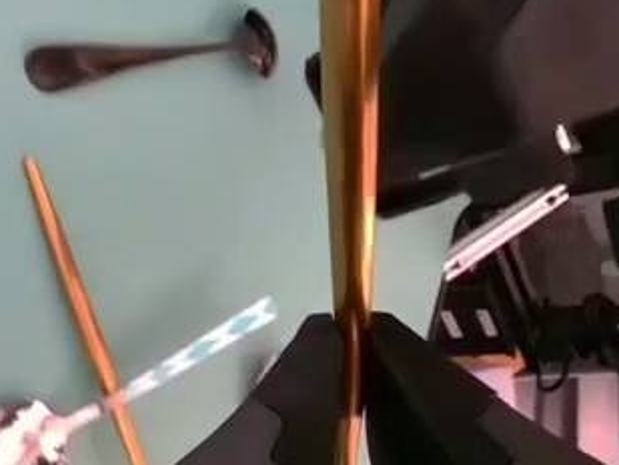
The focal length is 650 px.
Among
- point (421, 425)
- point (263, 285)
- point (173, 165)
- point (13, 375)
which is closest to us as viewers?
point (421, 425)

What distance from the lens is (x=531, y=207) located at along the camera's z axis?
25.36 inches

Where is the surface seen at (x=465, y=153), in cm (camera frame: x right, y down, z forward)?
(2.5, -1.3, 10.4)

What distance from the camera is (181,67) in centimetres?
34.3

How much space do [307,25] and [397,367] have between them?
0.422 metres

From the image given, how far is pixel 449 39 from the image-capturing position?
0.110 metres

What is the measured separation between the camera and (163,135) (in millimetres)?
324

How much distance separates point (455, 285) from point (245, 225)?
43.5 centimetres

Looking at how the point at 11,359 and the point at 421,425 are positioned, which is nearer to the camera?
the point at 421,425

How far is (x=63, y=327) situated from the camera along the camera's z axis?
0.846ft

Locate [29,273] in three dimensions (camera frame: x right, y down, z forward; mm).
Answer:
(-109, 16, 249)

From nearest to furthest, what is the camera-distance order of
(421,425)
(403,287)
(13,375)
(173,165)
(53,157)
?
1. (421,425)
2. (13,375)
3. (53,157)
4. (173,165)
5. (403,287)

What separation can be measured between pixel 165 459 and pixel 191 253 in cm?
10.0

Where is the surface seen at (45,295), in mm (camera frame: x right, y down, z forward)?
(-105, 25, 254)

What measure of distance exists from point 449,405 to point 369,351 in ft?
0.066

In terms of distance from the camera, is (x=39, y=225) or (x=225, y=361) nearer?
(x=39, y=225)

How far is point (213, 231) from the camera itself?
34.6 cm

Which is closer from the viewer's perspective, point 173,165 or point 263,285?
point 173,165

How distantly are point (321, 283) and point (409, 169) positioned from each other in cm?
33.3

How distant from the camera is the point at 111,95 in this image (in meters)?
0.298

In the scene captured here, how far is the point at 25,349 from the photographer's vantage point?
243 millimetres

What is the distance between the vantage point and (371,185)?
0.090 m

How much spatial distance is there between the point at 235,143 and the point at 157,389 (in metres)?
0.149
